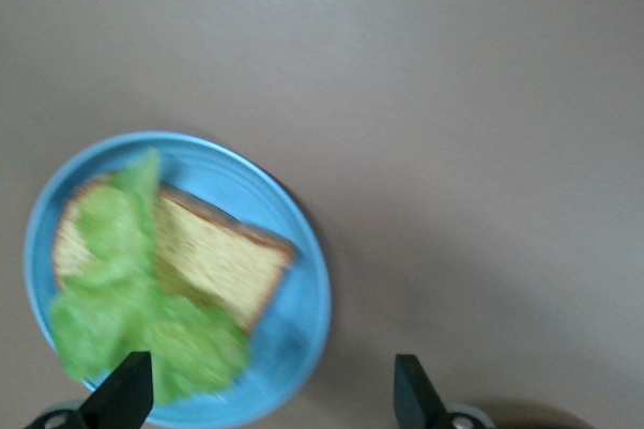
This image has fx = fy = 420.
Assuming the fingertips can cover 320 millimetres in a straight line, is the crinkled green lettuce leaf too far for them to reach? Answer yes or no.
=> no
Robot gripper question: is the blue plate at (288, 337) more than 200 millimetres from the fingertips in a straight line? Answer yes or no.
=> no
